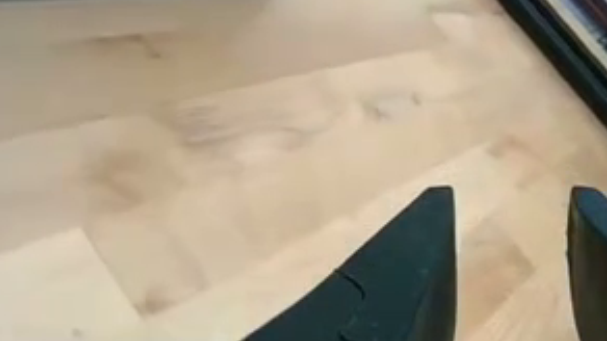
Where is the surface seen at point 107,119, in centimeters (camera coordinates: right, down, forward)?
(-8.9, -2.5, 33.8)

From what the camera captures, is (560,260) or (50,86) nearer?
(50,86)

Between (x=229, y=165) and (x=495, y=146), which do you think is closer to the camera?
(x=229, y=165)

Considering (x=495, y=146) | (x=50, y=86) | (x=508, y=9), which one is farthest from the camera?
(x=508, y=9)

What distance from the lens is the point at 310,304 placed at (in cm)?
7.0

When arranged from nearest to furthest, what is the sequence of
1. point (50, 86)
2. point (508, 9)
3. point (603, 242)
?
point (603, 242), point (50, 86), point (508, 9)

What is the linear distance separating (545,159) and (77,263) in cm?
38.5

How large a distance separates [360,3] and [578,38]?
318 mm

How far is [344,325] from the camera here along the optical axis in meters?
0.065

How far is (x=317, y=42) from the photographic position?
46.5 centimetres

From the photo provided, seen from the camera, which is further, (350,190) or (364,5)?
(364,5)

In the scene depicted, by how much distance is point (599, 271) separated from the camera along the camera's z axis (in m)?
0.084

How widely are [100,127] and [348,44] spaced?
0.207 m

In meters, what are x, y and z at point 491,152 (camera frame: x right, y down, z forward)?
(0.143, -0.013, 0.501)

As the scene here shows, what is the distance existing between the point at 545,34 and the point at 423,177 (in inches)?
13.08

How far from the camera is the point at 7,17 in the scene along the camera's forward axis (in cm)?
34.3

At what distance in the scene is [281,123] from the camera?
15.71 inches

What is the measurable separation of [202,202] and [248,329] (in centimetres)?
6.5

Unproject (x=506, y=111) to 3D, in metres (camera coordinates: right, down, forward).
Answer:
(0.172, -0.049, 0.555)

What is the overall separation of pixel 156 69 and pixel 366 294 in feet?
1.051

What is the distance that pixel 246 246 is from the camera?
33.4 cm

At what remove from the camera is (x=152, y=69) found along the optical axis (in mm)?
372

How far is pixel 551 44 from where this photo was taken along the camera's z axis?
0.673 m
